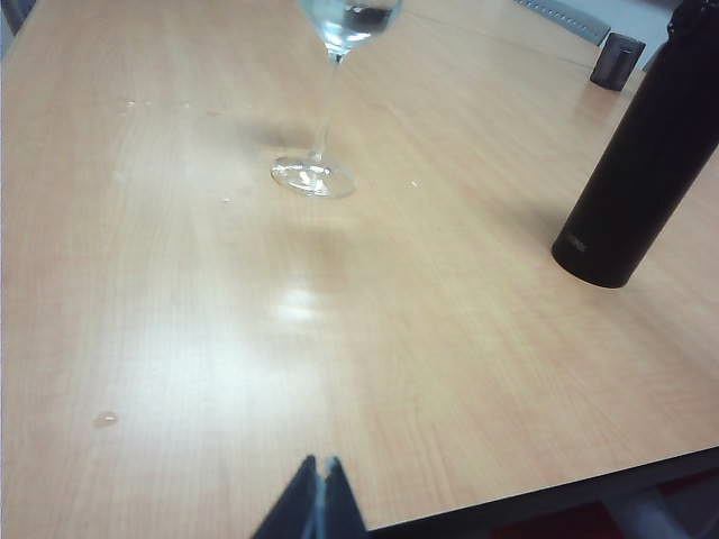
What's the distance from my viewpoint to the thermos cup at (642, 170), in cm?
Somewhere near 35.5 centimeters.
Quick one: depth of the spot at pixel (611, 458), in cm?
About 26.7 centimeters.
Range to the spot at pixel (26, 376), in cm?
22.4 centimeters.
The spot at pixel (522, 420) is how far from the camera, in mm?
Maybe 273 millimeters.
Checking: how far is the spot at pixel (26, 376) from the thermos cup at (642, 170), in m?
0.381 meters or so.
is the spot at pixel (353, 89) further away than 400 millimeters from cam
yes
